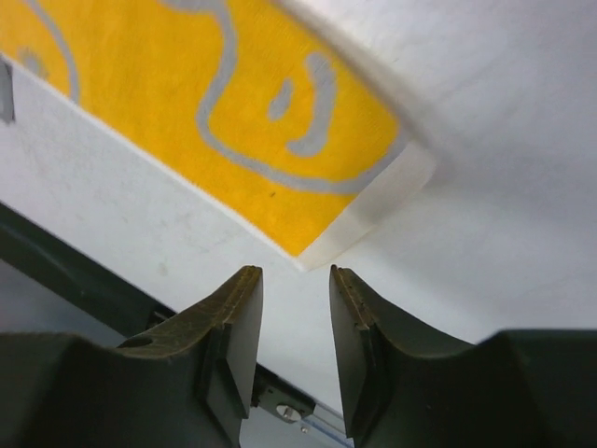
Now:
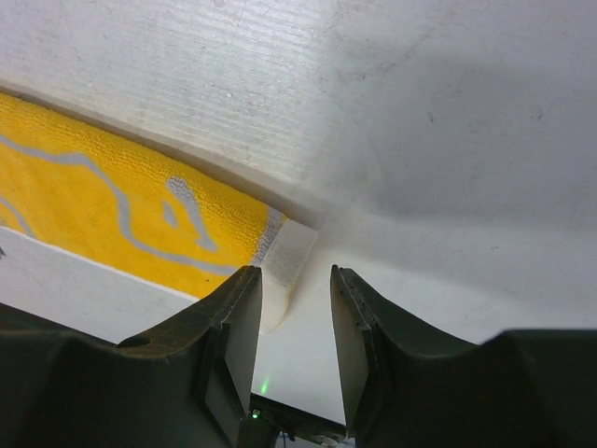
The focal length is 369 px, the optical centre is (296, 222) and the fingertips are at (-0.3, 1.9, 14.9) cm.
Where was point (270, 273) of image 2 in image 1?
[357, 208]
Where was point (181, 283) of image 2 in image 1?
[232, 194]
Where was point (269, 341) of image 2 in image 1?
[296, 284]
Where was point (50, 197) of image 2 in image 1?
[131, 52]
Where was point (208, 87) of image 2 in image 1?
out of view
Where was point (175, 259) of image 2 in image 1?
[244, 163]
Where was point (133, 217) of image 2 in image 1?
[223, 99]
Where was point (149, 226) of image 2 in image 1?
[237, 114]
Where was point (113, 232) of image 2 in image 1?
[185, 114]
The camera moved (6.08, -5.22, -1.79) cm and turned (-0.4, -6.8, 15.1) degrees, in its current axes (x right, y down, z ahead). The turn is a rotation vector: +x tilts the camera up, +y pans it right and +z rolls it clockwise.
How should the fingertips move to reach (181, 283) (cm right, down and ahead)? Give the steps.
Match in image 1: (232, 194)
Lens distortion: small
With the camera's turn undone = (232, 194) rotated by (0.4, 6.8, -15.1) degrees = (271, 204)
Disparity in x = 271 − 181 = 90 px
Pixels from centre = 271 − 296 = -25 px
Depth = (focal length × move right − pixels from centre × move ahead) ÷ disparity = (369 × 6.08 − (-25) × (-1.79)) ÷ 90 = (2243.52 − 44.75) ÷ 90 = 2198.77 ÷ 90 = 24.4 cm
Right of the camera = (x − centre x) × depth ÷ focal length = (181 − 296) × 24.4 ÷ 369 = -7.6 cm
Down from the camera = (y − centre y) × depth ÷ focal length = (283 − 222) × 24.4 ÷ 369 = 4.0 cm
From the fingertips = (right, down, depth) − fingertips = (-7.6, 4.0, 24.4) − (-0.3, 1.9, 14.9) = (-7.3, 2.1, 9.5) cm
If I closed now, would that point be between the fingertips? no
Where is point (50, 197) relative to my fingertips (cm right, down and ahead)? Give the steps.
Match in image 1: (131, 52)
Lens distortion: small
With the camera's turn undone = (131, 52) rotated by (0.4, 6.8, -15.1) degrees = (144, 99)
Disparity in y = 99 − 197 = -98 px
Pixels from centre = 99 − 222 = -123 px
Depth = (focal length × move down − pixels from centre × move ahead) ÷ disparity = (369 × (-5.22) − (-123) × (-1.79)) ÷ (-98) = (-1926.18 − 220.17) ÷ (-98) = -2146.35 ÷ (-98) = 21.9 cm
Right of the camera ≈ -14.8 cm
Down from the camera ≈ -1.5 cm
From the fingertips = (right, down, depth) − fingertips = (-14.8, -1.5, 21.9) − (-0.3, 1.9, 14.9) = (-14.5, -3.4, 7.0) cm
If I closed now, would that point be between the fingertips? no
